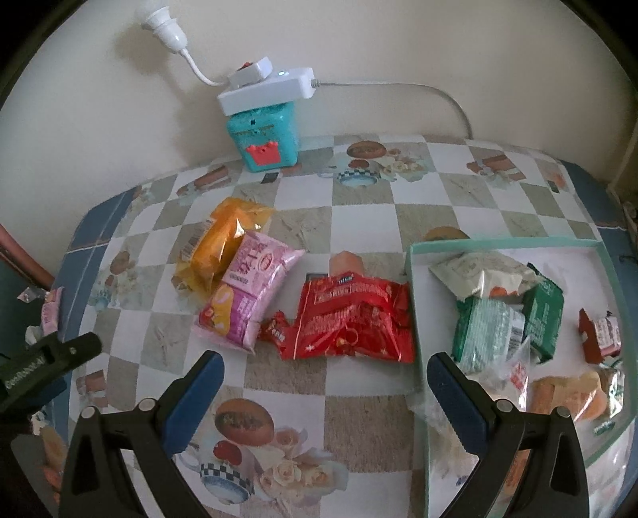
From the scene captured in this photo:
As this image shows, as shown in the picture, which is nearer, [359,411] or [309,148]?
[359,411]

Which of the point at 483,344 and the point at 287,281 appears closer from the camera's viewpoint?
the point at 483,344

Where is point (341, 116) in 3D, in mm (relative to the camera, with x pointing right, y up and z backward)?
(26, 236, -295)

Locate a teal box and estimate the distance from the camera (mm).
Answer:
(262, 135), 246 mm

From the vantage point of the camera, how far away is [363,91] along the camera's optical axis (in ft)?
0.843

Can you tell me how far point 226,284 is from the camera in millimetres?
182

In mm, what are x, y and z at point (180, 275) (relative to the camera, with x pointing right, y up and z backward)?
(-158, 6, -237)

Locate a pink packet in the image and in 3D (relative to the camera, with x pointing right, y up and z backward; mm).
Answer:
[251,290], at (-55, -7, -179)

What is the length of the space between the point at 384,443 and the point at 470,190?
0.280m

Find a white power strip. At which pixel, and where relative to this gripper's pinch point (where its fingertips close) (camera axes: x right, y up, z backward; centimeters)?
[267, 90], offset (-6.3, 24.7, -7.6)

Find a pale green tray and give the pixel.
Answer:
(414,295)

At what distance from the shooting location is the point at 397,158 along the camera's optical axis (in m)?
0.281

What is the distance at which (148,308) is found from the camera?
0.746 feet

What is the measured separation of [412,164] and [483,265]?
18.2 cm

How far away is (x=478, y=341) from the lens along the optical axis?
141 mm

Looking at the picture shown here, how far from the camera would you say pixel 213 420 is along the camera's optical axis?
166 millimetres

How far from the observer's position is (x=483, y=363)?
0.133 meters

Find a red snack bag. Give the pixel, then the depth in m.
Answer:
(354, 318), 0.159 m

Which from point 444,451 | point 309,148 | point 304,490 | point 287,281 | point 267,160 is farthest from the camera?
point 309,148

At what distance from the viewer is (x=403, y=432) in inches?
5.76

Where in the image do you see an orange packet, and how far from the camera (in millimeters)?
(223,243), 210 millimeters

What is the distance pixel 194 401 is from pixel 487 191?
33.9 centimetres

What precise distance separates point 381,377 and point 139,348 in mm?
247
